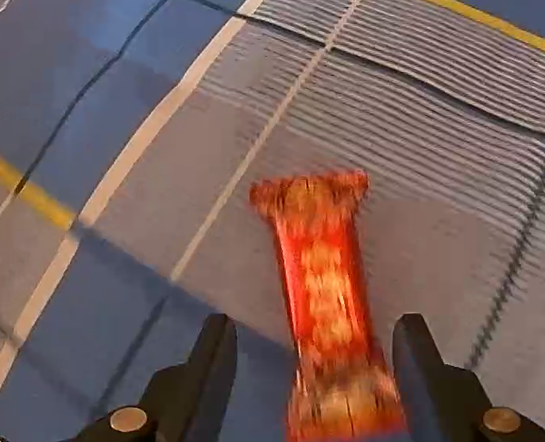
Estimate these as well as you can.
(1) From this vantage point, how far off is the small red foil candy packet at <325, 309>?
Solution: Around 5.4 inches.
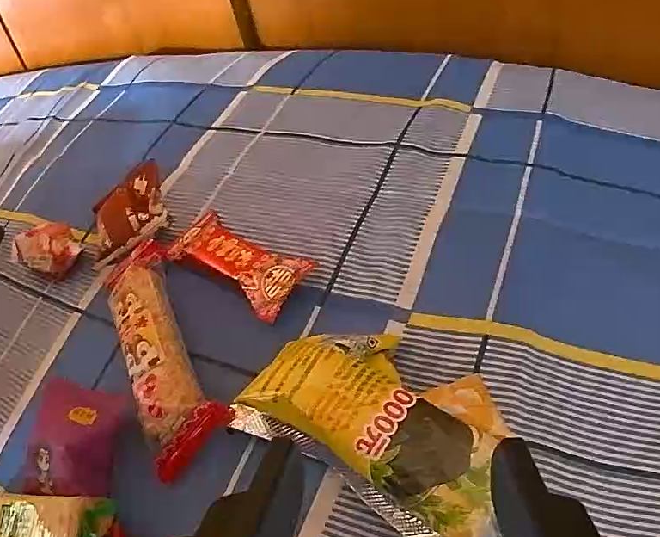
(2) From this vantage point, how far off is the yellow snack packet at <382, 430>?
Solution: Around 6.9 inches.
